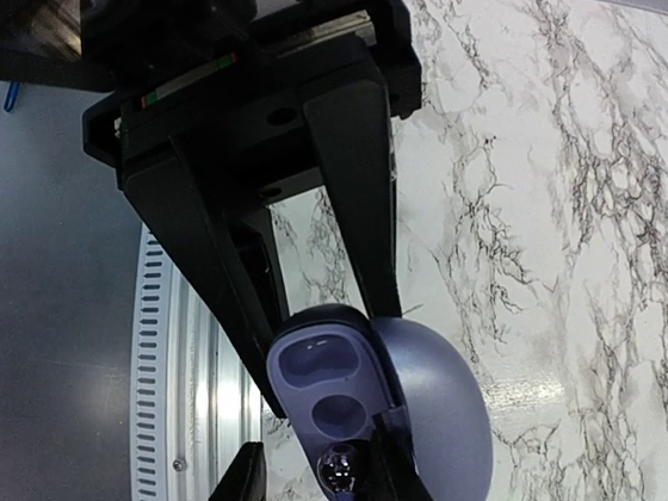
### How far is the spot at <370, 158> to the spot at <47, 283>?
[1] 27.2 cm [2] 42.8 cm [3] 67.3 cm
2

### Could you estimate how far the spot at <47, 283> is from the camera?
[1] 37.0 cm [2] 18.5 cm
1

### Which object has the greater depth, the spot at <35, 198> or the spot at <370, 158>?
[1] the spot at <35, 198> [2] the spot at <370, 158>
1

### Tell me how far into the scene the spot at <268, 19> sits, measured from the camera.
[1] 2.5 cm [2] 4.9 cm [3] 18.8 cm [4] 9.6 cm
4

